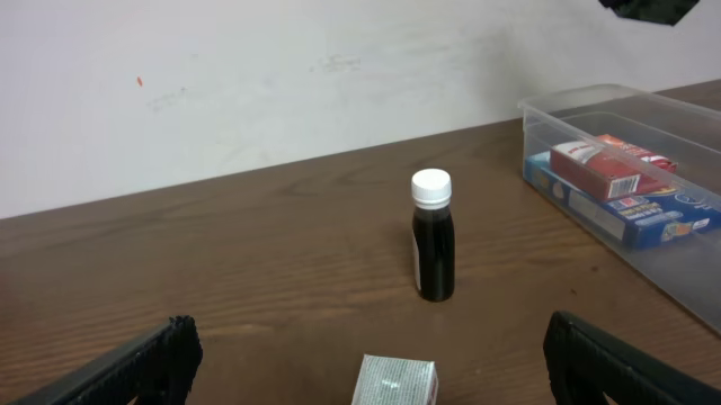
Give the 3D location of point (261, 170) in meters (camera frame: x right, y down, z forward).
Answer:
(-0.168, -0.054, 0.608)

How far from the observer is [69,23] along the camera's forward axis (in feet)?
1.575

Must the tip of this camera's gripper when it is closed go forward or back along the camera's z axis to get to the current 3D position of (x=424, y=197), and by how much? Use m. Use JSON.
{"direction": "forward", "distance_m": 0.179}

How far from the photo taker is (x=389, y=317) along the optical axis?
31.4 cm

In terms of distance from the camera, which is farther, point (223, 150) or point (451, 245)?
point (223, 150)

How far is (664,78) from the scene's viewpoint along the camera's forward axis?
66.7 centimetres

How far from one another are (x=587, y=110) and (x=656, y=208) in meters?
0.207

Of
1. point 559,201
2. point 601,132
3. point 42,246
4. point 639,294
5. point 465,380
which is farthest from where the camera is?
point 42,246

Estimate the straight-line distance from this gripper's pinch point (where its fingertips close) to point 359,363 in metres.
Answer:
0.205

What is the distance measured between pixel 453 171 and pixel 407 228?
14.7 centimetres

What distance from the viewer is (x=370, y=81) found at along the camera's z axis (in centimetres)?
57.3

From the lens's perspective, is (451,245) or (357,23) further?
(357,23)

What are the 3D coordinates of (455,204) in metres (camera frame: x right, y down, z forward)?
(0.113, 0.001, 0.447)

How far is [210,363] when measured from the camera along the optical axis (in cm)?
29.7

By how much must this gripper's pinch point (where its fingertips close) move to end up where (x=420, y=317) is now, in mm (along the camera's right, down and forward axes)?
(49, 63, 213)

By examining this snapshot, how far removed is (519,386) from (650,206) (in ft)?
0.581

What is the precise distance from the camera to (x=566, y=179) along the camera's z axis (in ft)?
1.281

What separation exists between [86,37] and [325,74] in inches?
12.81

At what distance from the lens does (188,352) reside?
94 millimetres

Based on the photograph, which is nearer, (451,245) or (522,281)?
(451,245)

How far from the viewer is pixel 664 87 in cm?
67.7

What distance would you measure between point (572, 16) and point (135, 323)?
0.728 m

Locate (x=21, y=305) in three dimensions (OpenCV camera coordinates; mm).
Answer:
(-368, 111, 391)

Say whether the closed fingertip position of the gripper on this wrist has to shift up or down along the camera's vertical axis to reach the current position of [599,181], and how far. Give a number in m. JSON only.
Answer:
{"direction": "up", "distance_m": 0.054}

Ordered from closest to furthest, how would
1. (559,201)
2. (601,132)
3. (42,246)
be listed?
(559,201) < (601,132) < (42,246)

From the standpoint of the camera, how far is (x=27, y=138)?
21.16 inches

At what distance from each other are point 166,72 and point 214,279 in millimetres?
329
